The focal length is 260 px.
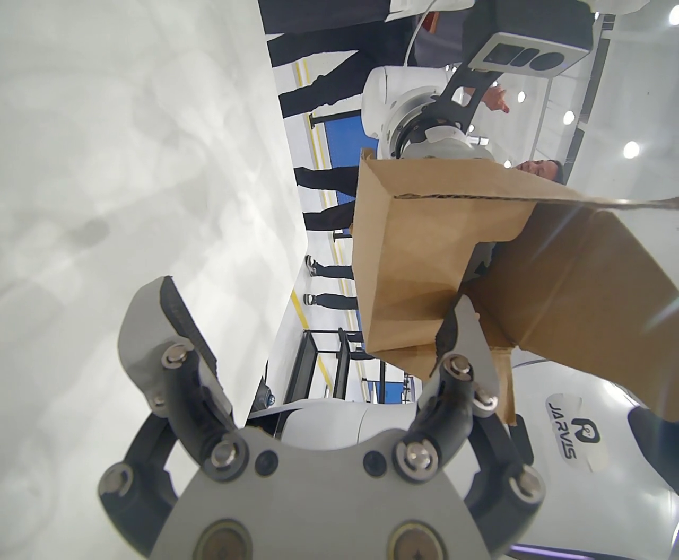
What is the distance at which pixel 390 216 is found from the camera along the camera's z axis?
88 millimetres

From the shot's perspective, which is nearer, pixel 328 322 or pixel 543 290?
pixel 543 290

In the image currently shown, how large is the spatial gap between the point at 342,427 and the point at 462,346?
485 mm

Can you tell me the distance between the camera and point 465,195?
0.09 meters

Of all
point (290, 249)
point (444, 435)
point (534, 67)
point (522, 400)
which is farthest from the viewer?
point (290, 249)

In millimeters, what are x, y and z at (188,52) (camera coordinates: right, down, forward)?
(-154, -260, 266)

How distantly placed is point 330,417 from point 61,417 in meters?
0.47

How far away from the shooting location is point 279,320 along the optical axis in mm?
532

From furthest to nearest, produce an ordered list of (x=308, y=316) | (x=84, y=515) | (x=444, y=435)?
(x=308, y=316) > (x=84, y=515) > (x=444, y=435)

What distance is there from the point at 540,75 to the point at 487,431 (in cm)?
21.0

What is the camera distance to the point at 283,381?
1.95 meters

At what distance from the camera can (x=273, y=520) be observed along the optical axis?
4.8 centimetres

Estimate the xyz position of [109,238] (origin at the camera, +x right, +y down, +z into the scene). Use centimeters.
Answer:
(-16.9, -3.6, 19.2)

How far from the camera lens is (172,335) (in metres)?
0.08

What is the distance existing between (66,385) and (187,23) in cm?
37.7

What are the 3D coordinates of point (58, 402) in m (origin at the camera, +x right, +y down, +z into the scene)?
(-0.177, 0.078, 0.154)

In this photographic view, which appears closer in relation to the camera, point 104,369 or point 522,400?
point 104,369

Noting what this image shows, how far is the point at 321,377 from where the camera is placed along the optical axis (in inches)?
111.18

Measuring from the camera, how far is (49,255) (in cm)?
15.2

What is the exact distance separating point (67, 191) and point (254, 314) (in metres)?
0.30

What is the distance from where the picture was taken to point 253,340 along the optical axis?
427 millimetres

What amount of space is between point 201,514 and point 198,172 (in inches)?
12.79

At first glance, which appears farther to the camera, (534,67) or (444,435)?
(534,67)
